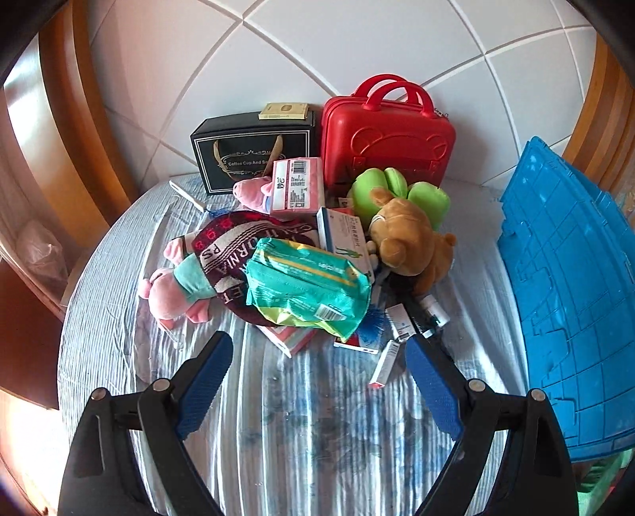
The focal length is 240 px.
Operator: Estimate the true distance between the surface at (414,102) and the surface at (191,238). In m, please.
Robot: about 0.549 m
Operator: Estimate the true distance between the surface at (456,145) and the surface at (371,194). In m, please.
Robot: about 0.451 m
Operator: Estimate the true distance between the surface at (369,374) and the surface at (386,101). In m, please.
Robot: about 0.512 m
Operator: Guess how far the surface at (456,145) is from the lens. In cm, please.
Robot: about 56.6 cm
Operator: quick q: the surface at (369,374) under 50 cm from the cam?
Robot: yes
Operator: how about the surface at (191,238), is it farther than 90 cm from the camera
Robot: no
